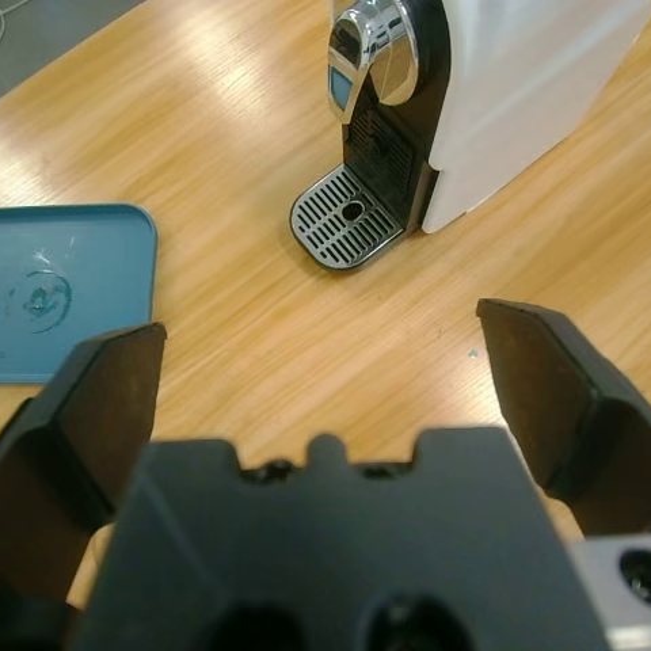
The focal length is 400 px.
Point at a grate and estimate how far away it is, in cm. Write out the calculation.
Pixel: (339, 223)
Edges: (309, 190), (372, 257)
Size in pixels = √((372 - 309)² + (257 - 190)²) = 92 px
Physical size ≈ 8.3 cm
Depth = focal length × physical size / size in pixels = 400 × 8.3 / 92 = 36.1 cm
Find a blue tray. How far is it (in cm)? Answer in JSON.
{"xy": [14, 284], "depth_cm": 37.8}
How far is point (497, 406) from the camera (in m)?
0.329
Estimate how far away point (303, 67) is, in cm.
40.8
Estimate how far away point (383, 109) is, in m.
0.250
